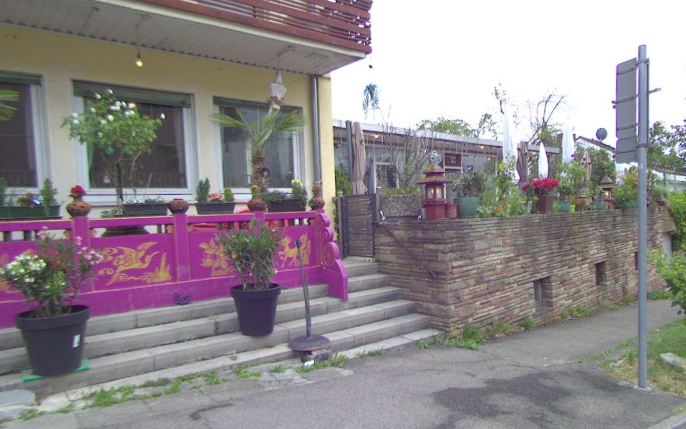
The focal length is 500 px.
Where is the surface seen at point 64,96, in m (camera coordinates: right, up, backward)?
(-3.63, 1.47, -6.92)

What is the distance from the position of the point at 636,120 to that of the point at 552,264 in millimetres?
4465

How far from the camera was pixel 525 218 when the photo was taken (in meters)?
8.27

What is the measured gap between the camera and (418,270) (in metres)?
7.19

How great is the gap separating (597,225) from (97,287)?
31.7 ft

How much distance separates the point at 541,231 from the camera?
866cm

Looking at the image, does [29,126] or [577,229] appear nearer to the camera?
[29,126]

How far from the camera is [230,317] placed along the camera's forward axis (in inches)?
229

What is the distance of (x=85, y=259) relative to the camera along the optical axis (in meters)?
4.69

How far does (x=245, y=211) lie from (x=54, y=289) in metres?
2.49

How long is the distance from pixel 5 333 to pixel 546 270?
7858mm

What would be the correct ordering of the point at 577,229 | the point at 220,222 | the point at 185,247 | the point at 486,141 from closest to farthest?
the point at 185,247, the point at 220,222, the point at 577,229, the point at 486,141

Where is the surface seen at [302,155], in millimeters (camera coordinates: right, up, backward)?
(-703, 1008, -9045)

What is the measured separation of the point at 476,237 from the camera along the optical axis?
720cm

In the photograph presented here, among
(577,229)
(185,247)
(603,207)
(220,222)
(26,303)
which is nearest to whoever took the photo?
(26,303)

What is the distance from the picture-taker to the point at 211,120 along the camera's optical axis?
7.63m

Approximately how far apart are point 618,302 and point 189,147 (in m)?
9.89

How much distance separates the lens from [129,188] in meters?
7.42

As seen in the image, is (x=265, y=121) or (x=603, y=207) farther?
(x=603, y=207)

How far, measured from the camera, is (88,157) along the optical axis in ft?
23.4

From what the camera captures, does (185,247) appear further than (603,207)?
No

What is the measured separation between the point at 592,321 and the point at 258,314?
6364 mm

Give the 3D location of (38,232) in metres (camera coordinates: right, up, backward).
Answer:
(-3.21, -0.19, -5.54)
